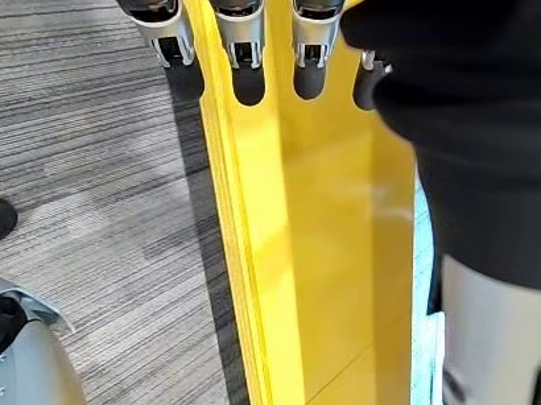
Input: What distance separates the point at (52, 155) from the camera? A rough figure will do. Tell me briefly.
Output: The depth is 22 inches.
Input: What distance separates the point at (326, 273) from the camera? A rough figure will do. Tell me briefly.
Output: The depth is 28 inches.
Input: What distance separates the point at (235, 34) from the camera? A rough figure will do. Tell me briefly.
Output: The depth is 6 inches.
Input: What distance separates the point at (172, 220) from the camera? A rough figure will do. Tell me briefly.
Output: The depth is 28 inches.
